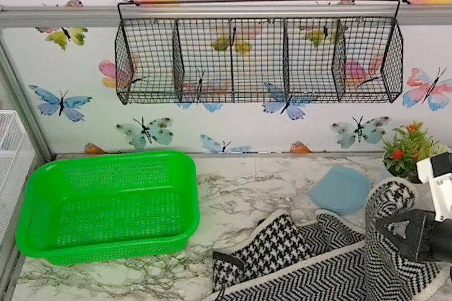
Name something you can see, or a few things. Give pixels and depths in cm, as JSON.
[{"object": "green plastic basket", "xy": [80, 209], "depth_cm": 112.3}]
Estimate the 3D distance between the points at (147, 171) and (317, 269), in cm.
52.5
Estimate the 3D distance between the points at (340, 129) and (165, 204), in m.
0.490
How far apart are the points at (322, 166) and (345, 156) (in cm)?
7.8
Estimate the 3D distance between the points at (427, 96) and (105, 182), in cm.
82.5
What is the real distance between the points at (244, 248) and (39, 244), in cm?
44.9
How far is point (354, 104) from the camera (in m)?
0.962
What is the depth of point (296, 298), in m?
0.918
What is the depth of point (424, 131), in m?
1.050
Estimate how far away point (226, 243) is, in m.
1.064
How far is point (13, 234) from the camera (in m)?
0.994
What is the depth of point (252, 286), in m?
0.934
